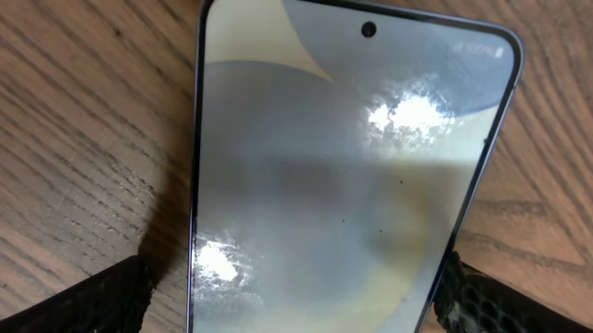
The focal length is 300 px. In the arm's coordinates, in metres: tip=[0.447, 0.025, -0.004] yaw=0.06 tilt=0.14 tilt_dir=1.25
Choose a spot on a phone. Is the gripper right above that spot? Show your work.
Phone: at (355, 91)
Spot straight below the gripper: (294, 268)
Gap right in the picture: about 0.015 m
Gap up in the picture: about 0.056 m
Picture right, in the arm's axes = (cos(yaw), sin(yaw)) = (cos(0.06), sin(0.06)) = (0.998, 0.060)
Picture up, in the arm's axes = (-sin(yaw), cos(yaw)) = (-0.060, 0.998)
Move = gap right * picture right + gap up * picture up = 0.015 * (0.998, 0.060) + 0.056 * (-0.060, 0.998) = (0.012, 0.057) m
Target = tip + move = (0.447, 0.025) + (0.012, 0.057) = (0.459, 0.082) m
Length of the move = sqrt(0.012^2 + 0.057^2) = 0.058 m
Lined up (within 0.02 m)? 0.058 >= 0.02, so no
